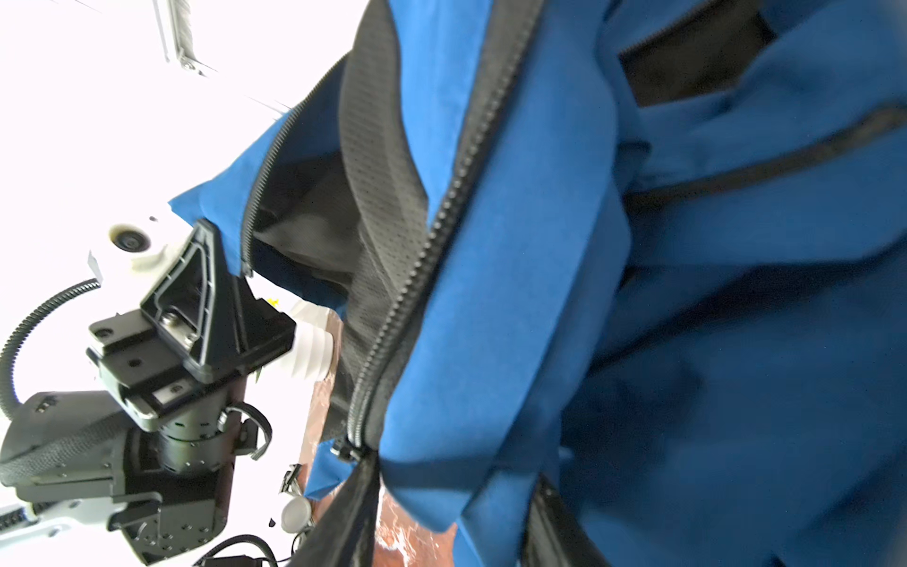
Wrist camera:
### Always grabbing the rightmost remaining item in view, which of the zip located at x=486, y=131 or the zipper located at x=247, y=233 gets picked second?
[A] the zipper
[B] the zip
A

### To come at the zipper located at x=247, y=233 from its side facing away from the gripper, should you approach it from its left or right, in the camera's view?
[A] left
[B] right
A

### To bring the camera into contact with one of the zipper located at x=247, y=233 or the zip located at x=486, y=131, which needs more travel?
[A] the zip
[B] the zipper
B

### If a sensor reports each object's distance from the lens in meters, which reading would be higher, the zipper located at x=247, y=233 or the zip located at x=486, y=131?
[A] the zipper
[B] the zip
A

